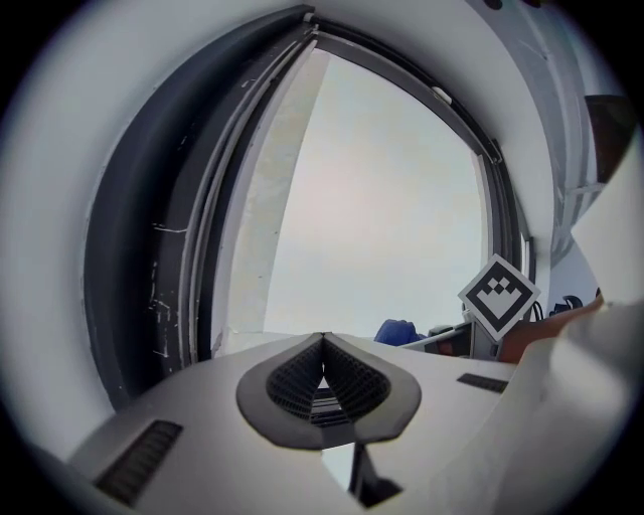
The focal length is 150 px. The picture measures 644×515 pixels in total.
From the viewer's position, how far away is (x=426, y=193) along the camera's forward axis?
0.295 m

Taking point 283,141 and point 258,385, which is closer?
point 258,385

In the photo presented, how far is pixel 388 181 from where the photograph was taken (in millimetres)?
264

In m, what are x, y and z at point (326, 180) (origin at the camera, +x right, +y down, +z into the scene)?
(0.006, -0.124, 0.225)

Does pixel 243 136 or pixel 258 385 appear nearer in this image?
pixel 258 385

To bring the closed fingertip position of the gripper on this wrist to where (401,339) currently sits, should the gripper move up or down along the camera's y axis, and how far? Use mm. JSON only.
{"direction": "down", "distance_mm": 63}

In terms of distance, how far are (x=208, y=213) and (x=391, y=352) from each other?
0.556 ft

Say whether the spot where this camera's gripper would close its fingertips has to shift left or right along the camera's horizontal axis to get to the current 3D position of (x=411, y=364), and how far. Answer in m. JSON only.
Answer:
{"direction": "right", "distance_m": 0.034}

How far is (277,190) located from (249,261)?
0.105 metres

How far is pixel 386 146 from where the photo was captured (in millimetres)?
261

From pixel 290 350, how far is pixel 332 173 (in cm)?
24.5

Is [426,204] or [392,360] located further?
[426,204]

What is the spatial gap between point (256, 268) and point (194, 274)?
91 millimetres

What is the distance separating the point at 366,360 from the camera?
6.6 centimetres

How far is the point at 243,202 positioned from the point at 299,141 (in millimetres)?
135

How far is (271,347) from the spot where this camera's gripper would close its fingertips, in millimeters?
49

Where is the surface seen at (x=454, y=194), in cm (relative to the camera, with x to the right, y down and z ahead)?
(37.5, -18.2, 33.4)

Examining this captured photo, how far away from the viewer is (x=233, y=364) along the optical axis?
58 mm

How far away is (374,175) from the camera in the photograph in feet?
0.831

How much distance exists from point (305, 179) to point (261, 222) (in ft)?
0.310

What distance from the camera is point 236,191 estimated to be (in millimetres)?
153

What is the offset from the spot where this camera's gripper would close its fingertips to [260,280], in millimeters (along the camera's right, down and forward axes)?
(-92, -24, 85)

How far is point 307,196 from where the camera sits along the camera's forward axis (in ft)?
0.715

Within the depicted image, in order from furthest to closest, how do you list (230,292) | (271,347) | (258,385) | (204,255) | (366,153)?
(366,153), (230,292), (204,255), (271,347), (258,385)

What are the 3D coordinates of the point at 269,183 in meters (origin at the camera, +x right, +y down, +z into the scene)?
(-0.075, -0.106, 0.196)

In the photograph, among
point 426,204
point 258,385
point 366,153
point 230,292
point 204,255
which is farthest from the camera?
point 426,204

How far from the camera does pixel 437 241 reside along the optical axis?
31.0 centimetres
